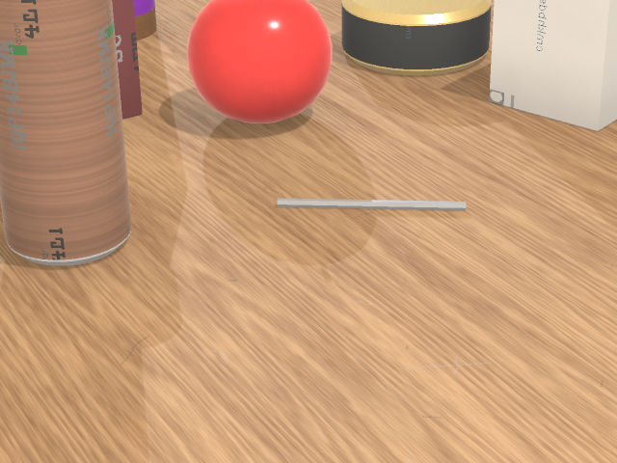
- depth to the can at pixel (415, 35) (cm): 71.6
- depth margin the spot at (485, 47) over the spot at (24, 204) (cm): 21.7
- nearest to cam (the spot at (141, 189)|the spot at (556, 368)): spot at (556, 368)
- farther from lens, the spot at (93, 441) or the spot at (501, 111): spot at (501, 111)
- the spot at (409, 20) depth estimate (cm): 71.4
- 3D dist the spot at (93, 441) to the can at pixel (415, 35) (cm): 35.6
